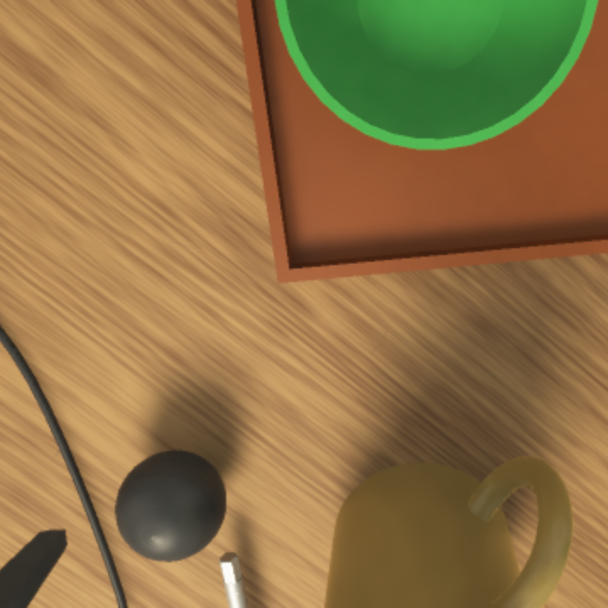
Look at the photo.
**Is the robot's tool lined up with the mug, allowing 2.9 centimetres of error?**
no

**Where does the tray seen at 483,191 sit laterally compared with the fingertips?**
right 4.0 centimetres

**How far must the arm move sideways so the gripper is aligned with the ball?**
left 6.7 centimetres

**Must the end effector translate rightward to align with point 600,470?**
yes

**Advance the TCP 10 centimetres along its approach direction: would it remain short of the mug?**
no

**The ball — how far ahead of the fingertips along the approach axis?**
about 9.9 centimetres

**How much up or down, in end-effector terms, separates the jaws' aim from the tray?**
up 4.7 centimetres

